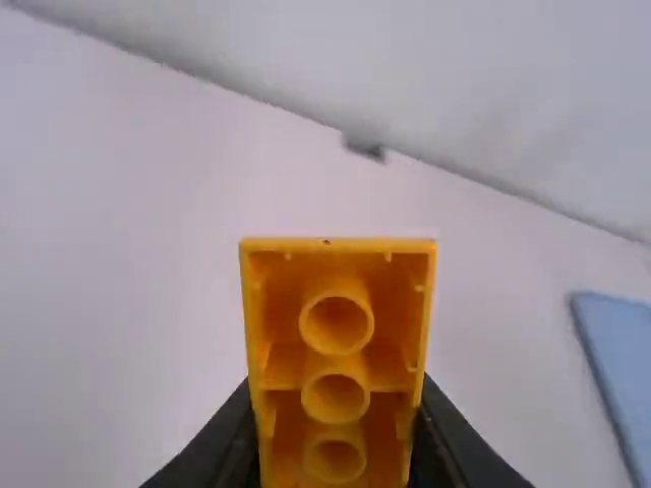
How much is the distance from the surface at (263, 77) to the orange-yellow brick at pixel (341, 371)? I need it in meters. 0.445 metres.
Verify: the orange-yellow brick at pixel (341, 371) has smaller depth from the camera than the surface at (209, 84). Reply YES or NO. YES.
By what amount is the surface at (560, 383) deeper than the surface at (55, 28)? I need it in meters. 0.147 metres.
Give the 3D distance separating the surface at (209, 84) and the surface at (560, 383). I need it in meters. 0.552 metres.
Does the surface at (617, 55) appear deeper in the image than the surface at (97, 137)? Reply YES or NO. YES.
Is the surface at (263, 77) or is the surface at (309, 445) the farther one from the camera? The surface at (263, 77).
Estimate the true distance between the surface at (97, 137) and the surface at (309, 445). I need it in meters. 0.343 metres.
If I drew a straight line from the surface at (617, 55) to the surface at (55, 28), how long would it be? I need it in meters. 0.578 metres.
